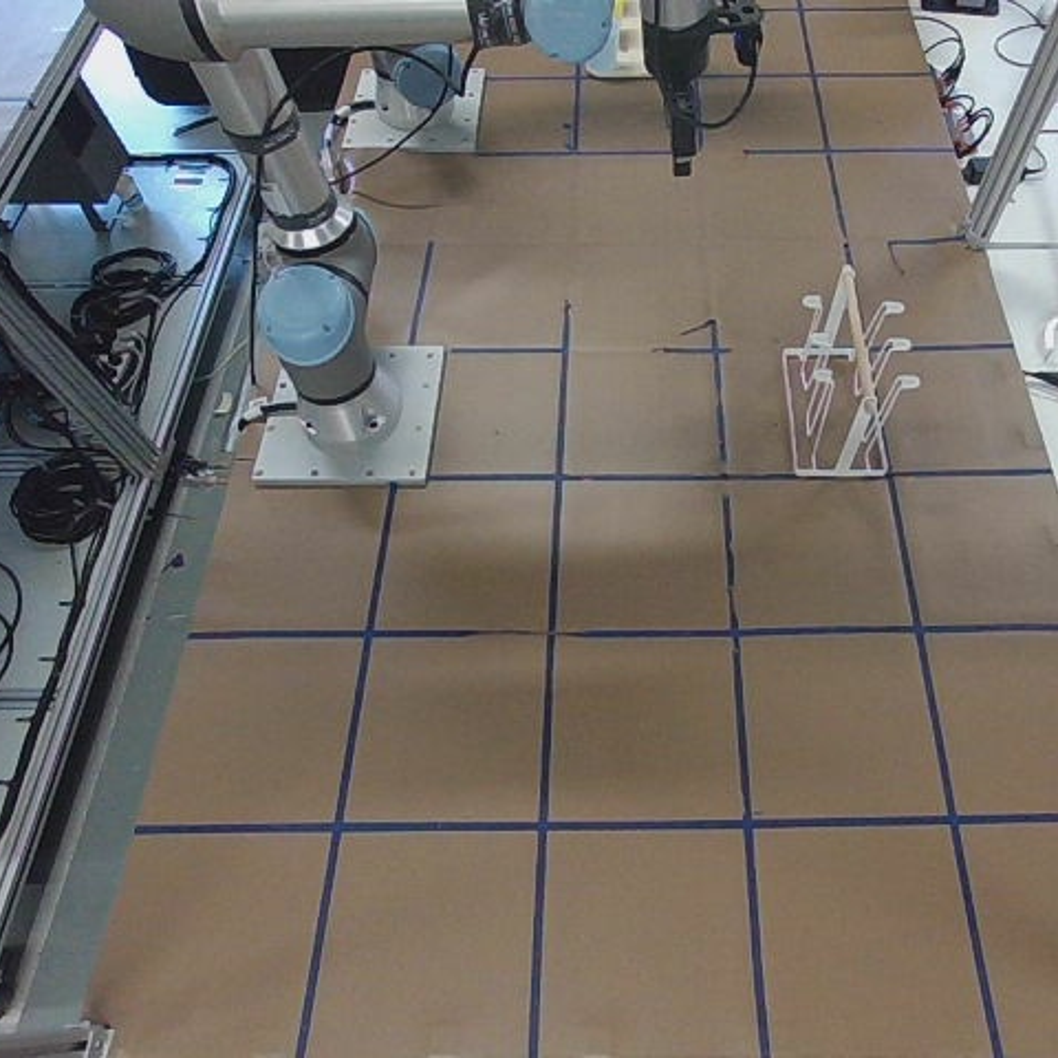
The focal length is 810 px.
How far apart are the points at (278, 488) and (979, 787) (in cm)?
101.5
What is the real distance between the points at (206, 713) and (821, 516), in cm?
84.4
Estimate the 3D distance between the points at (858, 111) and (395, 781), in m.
1.47
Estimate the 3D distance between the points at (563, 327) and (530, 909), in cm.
85.3
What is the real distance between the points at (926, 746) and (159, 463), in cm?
188.2
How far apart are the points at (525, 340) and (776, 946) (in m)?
0.92
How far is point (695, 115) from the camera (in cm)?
87.8
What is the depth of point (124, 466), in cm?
193.8
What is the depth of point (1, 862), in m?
1.55
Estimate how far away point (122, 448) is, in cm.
190.7
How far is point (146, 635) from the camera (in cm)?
194.1
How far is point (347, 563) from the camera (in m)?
1.12
